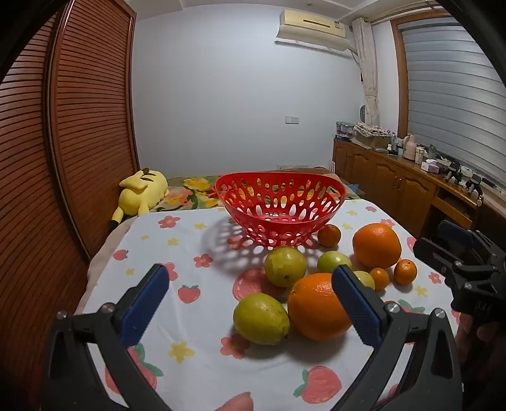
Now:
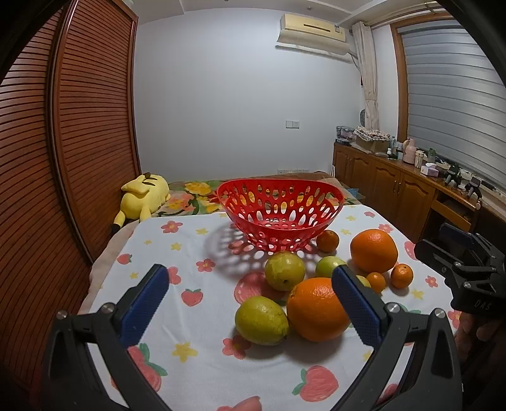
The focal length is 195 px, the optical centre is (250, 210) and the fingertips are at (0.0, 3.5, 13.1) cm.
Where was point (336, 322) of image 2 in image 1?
[339, 320]
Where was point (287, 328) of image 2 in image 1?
[288, 327]
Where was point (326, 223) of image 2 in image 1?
[328, 216]
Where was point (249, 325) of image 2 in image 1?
[249, 323]
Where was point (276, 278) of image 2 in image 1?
[277, 274]
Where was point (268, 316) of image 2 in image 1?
[268, 314]
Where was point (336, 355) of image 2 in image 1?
[338, 355]
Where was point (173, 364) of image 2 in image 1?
[169, 365]
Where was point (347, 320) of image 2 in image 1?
[348, 319]
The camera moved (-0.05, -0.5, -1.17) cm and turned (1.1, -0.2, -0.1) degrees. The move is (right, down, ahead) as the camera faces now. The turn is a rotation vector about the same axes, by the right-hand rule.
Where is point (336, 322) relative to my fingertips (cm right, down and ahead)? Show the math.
Match in image 1: (339, 320)
Lens distortion: too large to triangulate
Estimated depth ≈ 17.0 cm
Right of the camera ≈ 9.3 cm
Down from the camera ≈ 12.1 cm
Offset = (right, down, depth) - fingertips = (9.3, 12.1, 17.0) - (0.0, 3.5, 13.1) = (9.3, 8.6, 3.9) cm
Would the fingertips close on that exact spot? no
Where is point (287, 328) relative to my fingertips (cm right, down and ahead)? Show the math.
Match in image 1: (288, 327)
Lens distortion: too large to triangulate
Estimated depth ≈ 18.8 cm
Right of the camera ≈ 4.2 cm
Down from the camera ≈ 13.5 cm
Offset = (right, down, depth) - fingertips = (4.2, 13.5, 18.8) - (0.0, 3.5, 13.1) = (4.2, 10.0, 5.7) cm
Would the fingertips close on that exact spot? no
